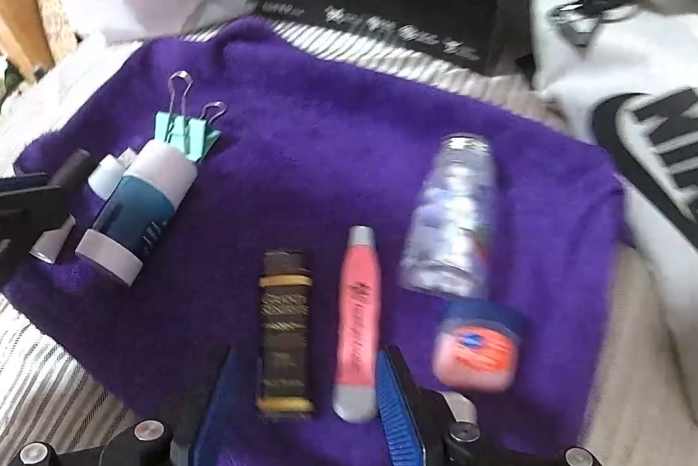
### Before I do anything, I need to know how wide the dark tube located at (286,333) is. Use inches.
0.8

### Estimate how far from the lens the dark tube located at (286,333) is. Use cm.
16.8

